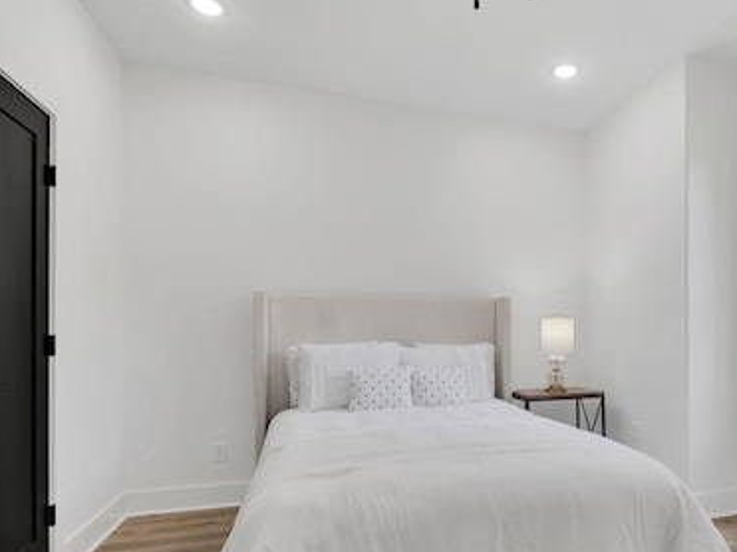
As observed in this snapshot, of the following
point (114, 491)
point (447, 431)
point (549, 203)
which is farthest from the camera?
point (549, 203)

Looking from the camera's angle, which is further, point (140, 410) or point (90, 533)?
point (140, 410)

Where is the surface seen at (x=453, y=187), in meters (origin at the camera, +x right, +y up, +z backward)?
(0.67, 0.65, -4.17)

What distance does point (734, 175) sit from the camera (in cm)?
314

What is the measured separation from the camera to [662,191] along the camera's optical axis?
3318 mm

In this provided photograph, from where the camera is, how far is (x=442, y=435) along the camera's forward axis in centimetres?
225

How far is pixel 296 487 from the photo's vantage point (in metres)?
1.69

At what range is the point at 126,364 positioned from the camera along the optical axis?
3.72 metres

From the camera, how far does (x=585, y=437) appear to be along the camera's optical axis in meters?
2.14

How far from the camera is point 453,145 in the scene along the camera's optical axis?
13.8ft

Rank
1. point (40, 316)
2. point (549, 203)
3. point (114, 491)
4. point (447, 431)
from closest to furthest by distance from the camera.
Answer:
point (447, 431)
point (40, 316)
point (114, 491)
point (549, 203)

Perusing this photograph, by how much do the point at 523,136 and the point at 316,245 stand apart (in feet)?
6.03

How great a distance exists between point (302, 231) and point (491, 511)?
267 centimetres

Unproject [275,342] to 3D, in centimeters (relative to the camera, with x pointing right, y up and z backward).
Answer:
(-57, -44, -372)

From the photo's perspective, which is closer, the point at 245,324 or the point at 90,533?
the point at 90,533

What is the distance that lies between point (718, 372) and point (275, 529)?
280cm

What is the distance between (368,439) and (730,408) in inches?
92.7

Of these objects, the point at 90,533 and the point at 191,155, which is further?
the point at 191,155

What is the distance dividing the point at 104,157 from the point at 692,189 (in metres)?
3.42

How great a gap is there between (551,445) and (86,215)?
8.67 feet

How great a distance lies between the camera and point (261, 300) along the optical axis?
145 inches

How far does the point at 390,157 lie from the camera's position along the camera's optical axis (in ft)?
13.5

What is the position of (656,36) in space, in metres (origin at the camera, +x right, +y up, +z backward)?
(1.65, 1.36, -3.03)
